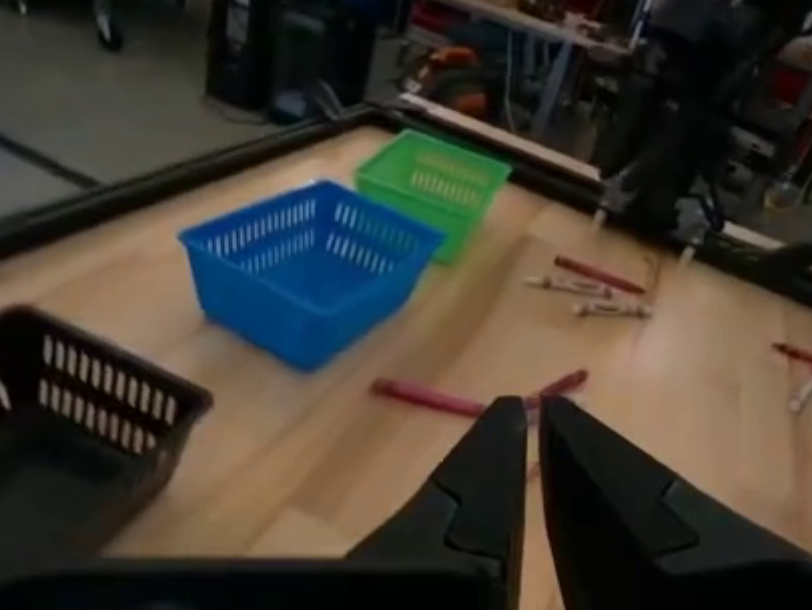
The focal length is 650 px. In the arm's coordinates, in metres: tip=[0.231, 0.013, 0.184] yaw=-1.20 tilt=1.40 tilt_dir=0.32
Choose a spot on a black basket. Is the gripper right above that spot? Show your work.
Black basket: pixel (9, 438)
Going straight down, the gripper lands: below the picture
Gap right in the picture ≈ -0.180 m
Gap up in the picture ≈ 0.146 m
Picture right, in the arm's axes = (cos(yaw), sin(yaw)) = (cos(-1.20), sin(-1.20)) = (0.362, -0.932)
Picture up, in the arm's axes = (-sin(yaw), cos(yaw)) = (0.932, 0.362)
Move = gap right × picture right + gap up × picture up = -0.180 × (0.362, -0.932) + 0.146 × (0.932, 0.362) = (0.071, 0.221) m
Target = tip + move = (0.231, 0.013) + (0.071, 0.221) = (0.302, 0.234) m
Distance to move = √(0.071² + 0.221²) = 0.232 m
Lined up (within 0.02 m)? 0.232 ≥ 0.02, so no
